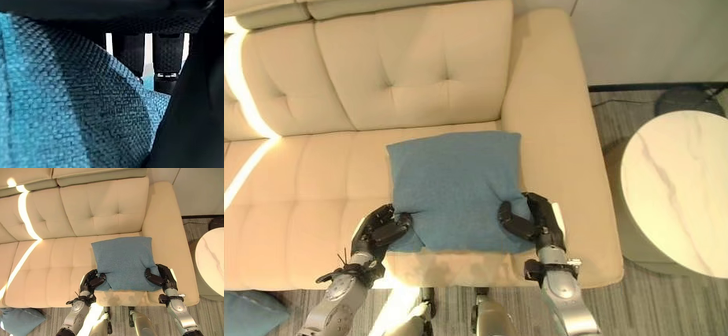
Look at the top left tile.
the surface at column 133, row 6 depth value	2.5 inches
distance from the surface at column 149, row 9 to the surface at column 133, row 6	0.2 inches
range to the surface at column 83, row 165	3.3 inches
the surface at column 50, row 23 to the surface at column 83, row 165 straight line	1.7 inches
the surface at column 105, row 67 distance from lens	3.3 inches
